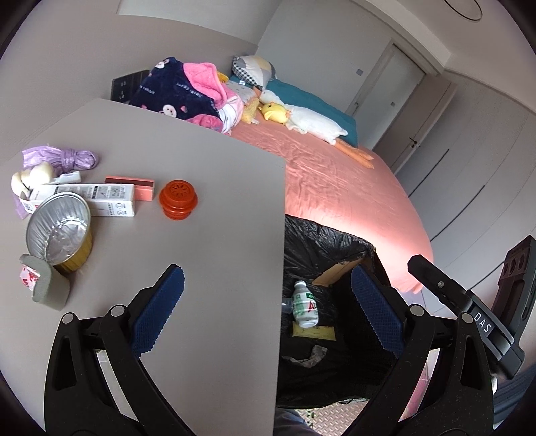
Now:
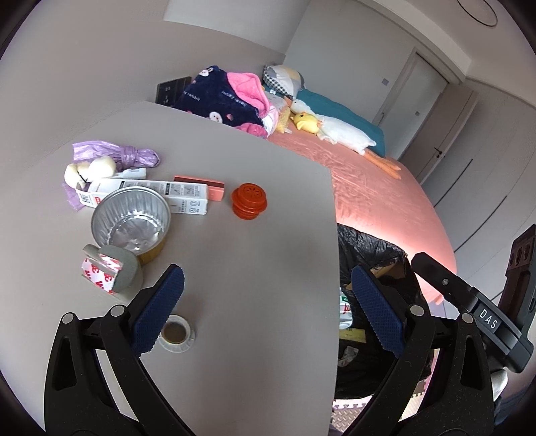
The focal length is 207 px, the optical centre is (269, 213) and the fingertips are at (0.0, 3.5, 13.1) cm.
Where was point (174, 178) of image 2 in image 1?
[105, 180]
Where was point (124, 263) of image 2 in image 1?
[40, 273]
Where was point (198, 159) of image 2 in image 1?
[136, 157]
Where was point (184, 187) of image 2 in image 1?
[110, 189]
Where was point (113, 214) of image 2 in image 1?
[49, 221]
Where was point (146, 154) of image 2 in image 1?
[84, 156]
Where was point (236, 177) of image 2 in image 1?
[175, 174]
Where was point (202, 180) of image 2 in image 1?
[132, 180]
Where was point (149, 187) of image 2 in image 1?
[77, 191]
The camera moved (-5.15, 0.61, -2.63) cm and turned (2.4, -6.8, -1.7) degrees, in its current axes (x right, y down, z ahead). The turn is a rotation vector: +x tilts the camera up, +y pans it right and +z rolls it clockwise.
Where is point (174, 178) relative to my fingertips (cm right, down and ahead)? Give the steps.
Match in image 1: (105, 180)
Lens distortion: too large to triangulate
Depth by eye ≈ 23.3 cm
Right of the camera ≈ -11.6 cm
Down from the camera ≈ -4.3 cm
From the fingertips = (right, down, depth) - fingertips = (-11.6, -4.3, 23.3) - (0.0, 3.5, 13.1) = (-11.6, -7.8, 10.2) cm
Between the fingers? no
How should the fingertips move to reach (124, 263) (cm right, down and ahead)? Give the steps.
Match in image 1: (40, 273)
Lens distortion: too large to triangulate
Depth by eye ≈ 11.1 cm
Right of the camera ≈ -9.7 cm
Down from the camera ≈ 3.3 cm
From the fingertips = (right, down, depth) - fingertips = (-9.7, 3.3, 11.1) - (0.0, 3.5, 13.1) = (-9.7, -0.2, -2.0) cm
Between the fingers? no
